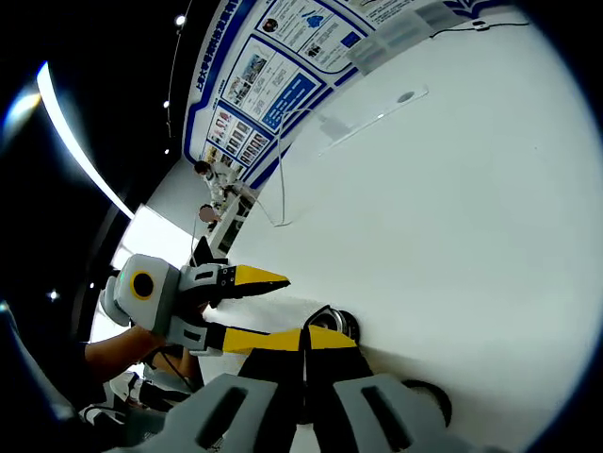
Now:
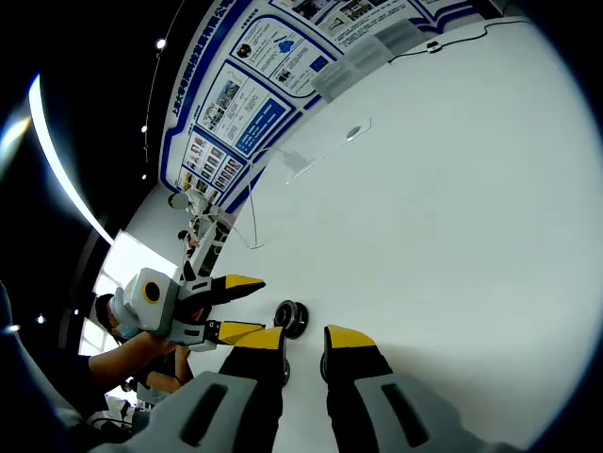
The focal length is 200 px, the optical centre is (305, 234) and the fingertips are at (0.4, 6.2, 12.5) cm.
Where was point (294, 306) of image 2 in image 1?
[339, 316]
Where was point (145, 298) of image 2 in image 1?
[134, 294]
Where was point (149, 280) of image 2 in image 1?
[140, 271]
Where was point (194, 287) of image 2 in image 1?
[198, 276]
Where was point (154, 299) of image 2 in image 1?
[146, 294]
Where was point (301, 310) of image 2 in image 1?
[349, 320]
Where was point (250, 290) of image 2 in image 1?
[267, 288]
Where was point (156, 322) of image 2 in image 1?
[150, 321]
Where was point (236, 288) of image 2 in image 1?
[248, 285]
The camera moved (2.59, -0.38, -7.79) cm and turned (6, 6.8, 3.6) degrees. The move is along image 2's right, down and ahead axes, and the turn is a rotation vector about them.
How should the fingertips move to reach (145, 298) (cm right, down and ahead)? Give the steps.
Match in image 1: (134, 294)
Lens distortion: too large to triangulate
Estimated depth: about 16.3 cm
Right of the camera: about -18.0 cm
Down from the camera: about 7.3 cm
From the fingertips = (right, down, depth) - fingertips = (-18.0, 7.3, 16.3) - (0.4, 6.2, 12.5) = (-18.4, 1.1, 3.8) cm
Between the fingers? no
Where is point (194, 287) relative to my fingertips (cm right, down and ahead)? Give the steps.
Match in image 1: (198, 276)
Lens distortion: too large to triangulate
Estimated depth: about 22.1 cm
Right of the camera: about -14.2 cm
Down from the camera: about 6.8 cm
From the fingertips = (right, down, depth) - fingertips = (-14.2, 6.8, 22.1) - (0.4, 6.2, 12.5) = (-14.6, 0.6, 9.6) cm
Between the fingers? no
